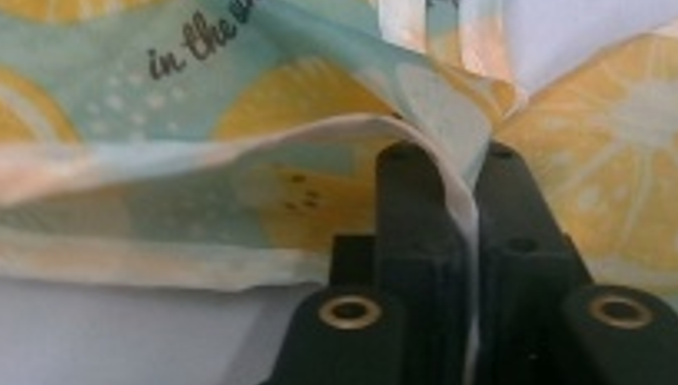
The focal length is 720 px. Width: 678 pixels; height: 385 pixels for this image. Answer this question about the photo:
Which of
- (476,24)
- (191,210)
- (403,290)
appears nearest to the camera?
(403,290)

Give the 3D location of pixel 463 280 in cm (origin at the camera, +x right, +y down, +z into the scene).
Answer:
(1.4, 1.0, 8.0)

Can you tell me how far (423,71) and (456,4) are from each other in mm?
32

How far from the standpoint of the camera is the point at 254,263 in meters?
0.098

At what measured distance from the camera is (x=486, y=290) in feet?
0.256

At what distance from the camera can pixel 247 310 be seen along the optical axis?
0.097 meters

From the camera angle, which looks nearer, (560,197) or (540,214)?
(540,214)

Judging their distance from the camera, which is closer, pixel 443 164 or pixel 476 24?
pixel 443 164

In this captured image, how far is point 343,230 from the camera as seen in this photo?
100mm

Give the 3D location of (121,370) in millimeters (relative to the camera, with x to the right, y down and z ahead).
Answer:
(-29, 24, 101)

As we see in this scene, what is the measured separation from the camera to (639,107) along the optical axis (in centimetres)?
11.2

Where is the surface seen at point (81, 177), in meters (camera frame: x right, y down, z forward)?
(-0.033, -0.002, 0.096)

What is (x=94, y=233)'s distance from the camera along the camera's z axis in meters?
0.100

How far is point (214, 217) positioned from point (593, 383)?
55mm

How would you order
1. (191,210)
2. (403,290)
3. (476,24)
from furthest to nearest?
(476,24) → (191,210) → (403,290)

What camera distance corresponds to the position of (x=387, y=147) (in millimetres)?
99

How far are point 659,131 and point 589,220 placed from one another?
20 millimetres

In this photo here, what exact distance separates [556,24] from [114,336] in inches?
3.59

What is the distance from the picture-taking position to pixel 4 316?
10.9cm

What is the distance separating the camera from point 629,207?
0.340ft

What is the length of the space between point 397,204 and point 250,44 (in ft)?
0.114

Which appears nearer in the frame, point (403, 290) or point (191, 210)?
point (403, 290)

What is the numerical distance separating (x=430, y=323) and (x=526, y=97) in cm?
5.5
